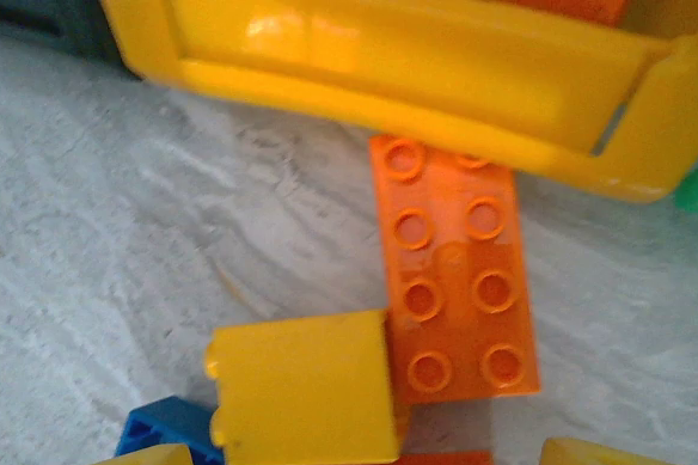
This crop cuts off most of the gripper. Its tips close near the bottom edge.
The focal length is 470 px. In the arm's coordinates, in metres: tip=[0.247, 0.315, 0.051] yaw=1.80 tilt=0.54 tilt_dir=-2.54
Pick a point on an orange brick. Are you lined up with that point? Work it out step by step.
Orange brick: pixel (461, 343)
Going straight down, the gripper lands at: (369, 459)
Offset right in the picture ~ 0.019 m
Offset up in the picture ~ 0.022 m
Picture right, in the arm's axes = (cos(yaw), sin(yaw)) = (cos(1.80), sin(1.80)) = (-0.227, 0.974)
Picture up, in the arm's axes = (-sin(yaw), cos(yaw)) = (-0.974, -0.227)
Move = offset right * picture right + offset up * picture up = 0.019 * (-0.227, 0.974) + 0.022 * (-0.974, -0.227) = (-0.026, 0.014) m
Goal = tip + move = (0.247, 0.315) + (-0.026, 0.014) = (0.221, 0.329) m
Length of the move = sqrt((-0.026)**2 + 0.014**2) = 0.030 m
Lined up (within 0.02 m)? 0.030 >= 0.02, so no
